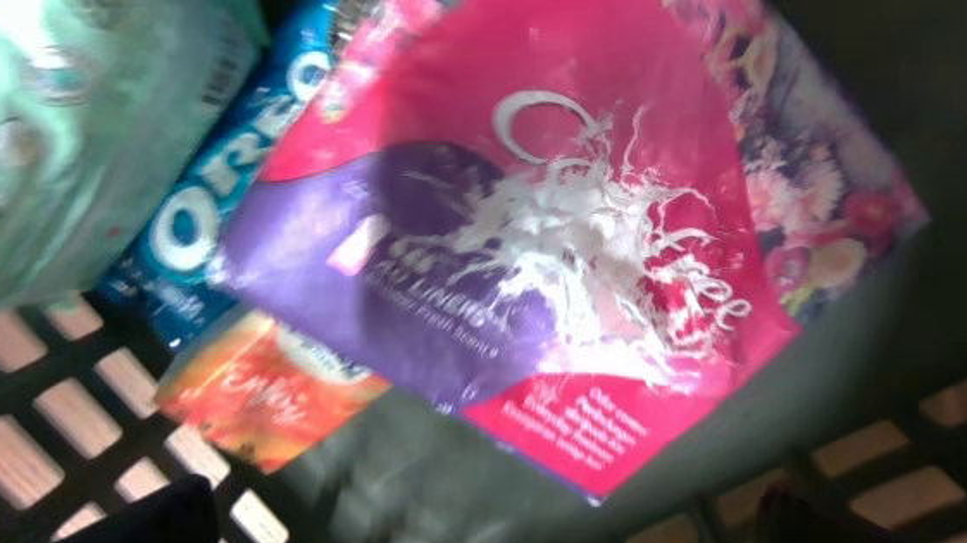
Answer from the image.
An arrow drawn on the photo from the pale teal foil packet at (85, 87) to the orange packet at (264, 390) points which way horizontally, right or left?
right
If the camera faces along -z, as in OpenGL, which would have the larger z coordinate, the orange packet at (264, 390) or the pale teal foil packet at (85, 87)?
the pale teal foil packet
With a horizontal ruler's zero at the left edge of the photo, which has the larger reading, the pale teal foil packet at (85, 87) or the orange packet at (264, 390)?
the orange packet
